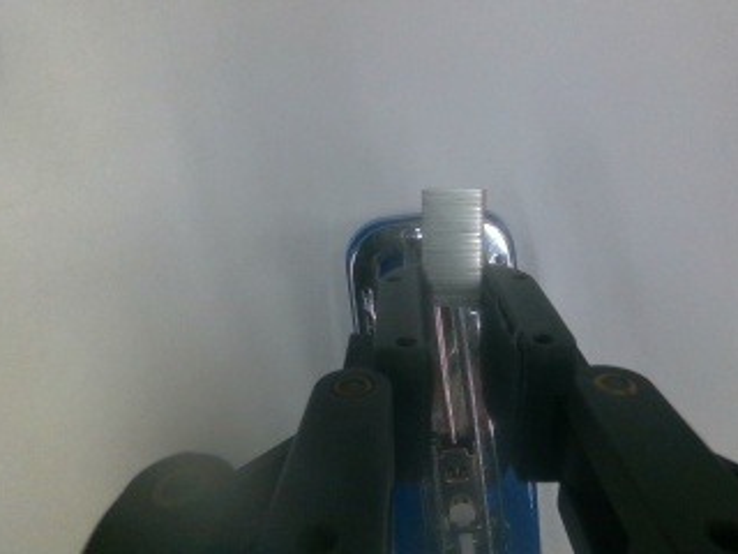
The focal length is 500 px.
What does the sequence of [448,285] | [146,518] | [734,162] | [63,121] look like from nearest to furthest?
[146,518] < [448,285] < [734,162] < [63,121]

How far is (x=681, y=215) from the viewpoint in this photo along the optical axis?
0.164m

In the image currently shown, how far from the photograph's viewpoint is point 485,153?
0.566 ft

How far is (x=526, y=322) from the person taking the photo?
76 millimetres

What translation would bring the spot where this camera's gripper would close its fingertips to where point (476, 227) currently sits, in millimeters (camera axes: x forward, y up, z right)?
(-25, 15, 1)

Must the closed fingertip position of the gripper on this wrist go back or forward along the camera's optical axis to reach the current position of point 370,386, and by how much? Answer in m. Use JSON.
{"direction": "back", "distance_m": 0.042}

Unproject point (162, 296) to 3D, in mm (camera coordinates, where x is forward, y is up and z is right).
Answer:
(188, -7, -75)

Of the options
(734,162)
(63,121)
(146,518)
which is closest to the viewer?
(146,518)

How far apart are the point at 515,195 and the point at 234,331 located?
4.38 inches

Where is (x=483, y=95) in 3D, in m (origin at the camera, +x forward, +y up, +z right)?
(0.173, 0.063, 0.040)

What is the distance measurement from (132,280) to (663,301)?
7.45 inches

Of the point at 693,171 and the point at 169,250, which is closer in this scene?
the point at 693,171

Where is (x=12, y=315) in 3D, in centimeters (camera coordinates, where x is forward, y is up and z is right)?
(19.6, -1.4, -13.2)

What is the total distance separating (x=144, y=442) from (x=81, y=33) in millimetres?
152

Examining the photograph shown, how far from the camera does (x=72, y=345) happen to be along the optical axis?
19.3 centimetres

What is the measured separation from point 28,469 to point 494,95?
219 millimetres

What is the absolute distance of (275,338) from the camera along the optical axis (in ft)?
0.601

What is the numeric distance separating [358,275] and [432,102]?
6.6 cm

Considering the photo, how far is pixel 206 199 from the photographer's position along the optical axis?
18.6 centimetres

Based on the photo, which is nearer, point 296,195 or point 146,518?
point 146,518

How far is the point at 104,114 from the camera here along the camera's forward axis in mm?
191

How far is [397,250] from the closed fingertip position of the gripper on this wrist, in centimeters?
5.7

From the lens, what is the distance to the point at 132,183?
190mm

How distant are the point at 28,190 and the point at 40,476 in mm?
107

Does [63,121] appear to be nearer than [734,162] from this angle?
No

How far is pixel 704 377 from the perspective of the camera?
0.163 metres

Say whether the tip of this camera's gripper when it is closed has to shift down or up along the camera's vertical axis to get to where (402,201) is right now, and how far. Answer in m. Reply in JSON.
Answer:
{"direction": "up", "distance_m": 0.033}
